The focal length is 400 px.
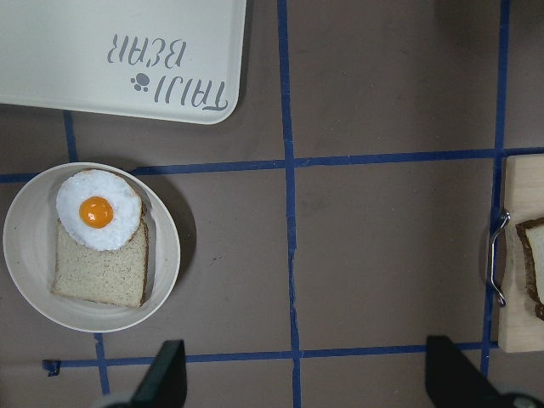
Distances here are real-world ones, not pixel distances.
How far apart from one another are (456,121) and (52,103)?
445mm

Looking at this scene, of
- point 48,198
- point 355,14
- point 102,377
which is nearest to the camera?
point 355,14

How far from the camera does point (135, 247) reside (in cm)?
44.8

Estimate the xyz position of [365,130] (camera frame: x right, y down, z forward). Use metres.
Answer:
(0.102, -0.082, 0.440)

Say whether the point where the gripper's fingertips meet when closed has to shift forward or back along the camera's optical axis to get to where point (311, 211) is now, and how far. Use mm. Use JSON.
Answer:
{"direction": "forward", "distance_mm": 298}

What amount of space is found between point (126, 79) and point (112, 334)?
30.6cm

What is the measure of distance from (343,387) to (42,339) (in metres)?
0.383

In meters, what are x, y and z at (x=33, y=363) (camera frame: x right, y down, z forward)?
(-0.304, 0.202, 0.498)

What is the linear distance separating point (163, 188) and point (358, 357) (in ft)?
1.034

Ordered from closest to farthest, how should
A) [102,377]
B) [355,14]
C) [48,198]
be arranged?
[355,14]
[48,198]
[102,377]

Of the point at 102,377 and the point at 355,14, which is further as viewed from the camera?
the point at 102,377

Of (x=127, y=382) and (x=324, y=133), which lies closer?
(x=324, y=133)

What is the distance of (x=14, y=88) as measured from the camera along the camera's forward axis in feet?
1.412

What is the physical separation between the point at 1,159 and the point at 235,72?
0.285 metres

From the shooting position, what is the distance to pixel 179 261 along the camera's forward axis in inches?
17.43

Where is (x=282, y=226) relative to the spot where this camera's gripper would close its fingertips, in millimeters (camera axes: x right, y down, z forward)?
(-1, -31, 302)

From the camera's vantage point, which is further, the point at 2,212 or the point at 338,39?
the point at 2,212

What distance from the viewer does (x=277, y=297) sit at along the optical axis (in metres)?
0.479

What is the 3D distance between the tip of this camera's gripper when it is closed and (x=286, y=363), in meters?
0.364

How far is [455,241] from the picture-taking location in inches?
18.28

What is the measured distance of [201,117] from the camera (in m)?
0.435

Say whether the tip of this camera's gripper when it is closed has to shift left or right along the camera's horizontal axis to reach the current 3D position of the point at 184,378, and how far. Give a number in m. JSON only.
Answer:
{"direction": "left", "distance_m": 0.045}

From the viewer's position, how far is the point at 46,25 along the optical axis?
41.9 cm

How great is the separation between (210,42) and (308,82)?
0.112m

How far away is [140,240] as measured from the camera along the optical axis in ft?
1.467

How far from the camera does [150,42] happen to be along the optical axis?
1.385ft

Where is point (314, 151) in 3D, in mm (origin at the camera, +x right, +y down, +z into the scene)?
(45, -59, 445)
